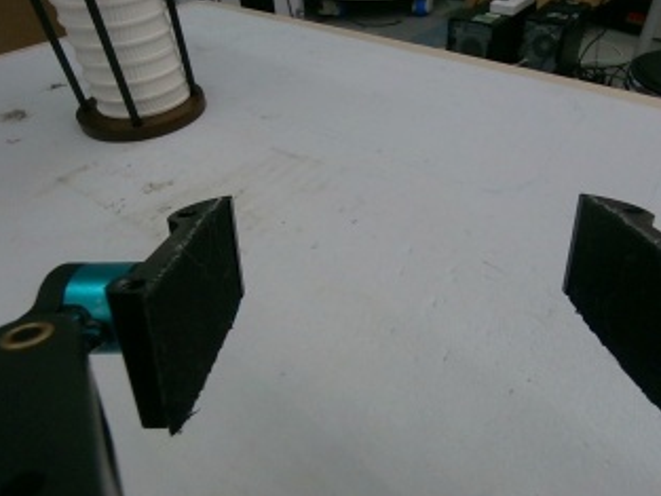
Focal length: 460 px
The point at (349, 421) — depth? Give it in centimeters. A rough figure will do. Maybe 19 centimeters.
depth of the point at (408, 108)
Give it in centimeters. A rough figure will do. 40 centimeters from the camera.
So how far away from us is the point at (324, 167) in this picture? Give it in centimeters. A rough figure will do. It's 34 centimeters away.
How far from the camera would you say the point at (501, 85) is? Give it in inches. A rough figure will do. 17 inches, roughly.
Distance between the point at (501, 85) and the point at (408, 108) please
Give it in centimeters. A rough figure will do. roughly 10 centimeters
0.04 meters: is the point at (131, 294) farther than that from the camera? yes
